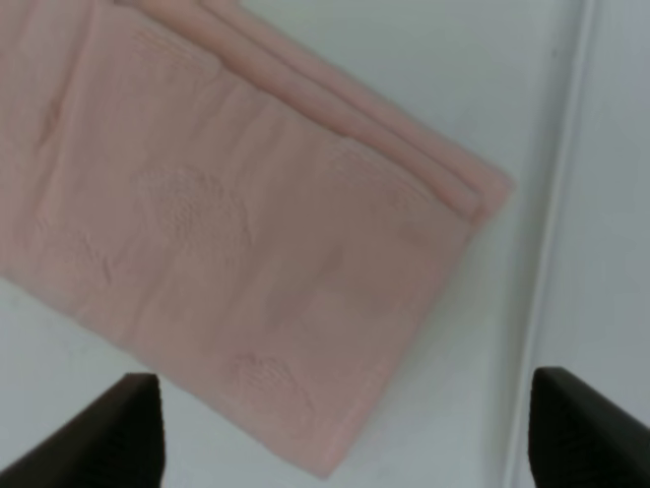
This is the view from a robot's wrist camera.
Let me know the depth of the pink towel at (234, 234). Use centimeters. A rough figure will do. 22
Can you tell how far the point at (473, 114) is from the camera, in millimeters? 233
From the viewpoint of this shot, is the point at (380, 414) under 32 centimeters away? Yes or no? yes
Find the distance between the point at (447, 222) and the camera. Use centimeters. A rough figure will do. 22
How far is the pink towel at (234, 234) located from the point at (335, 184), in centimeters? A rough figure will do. 4
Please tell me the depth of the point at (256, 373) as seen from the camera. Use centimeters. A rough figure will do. 22
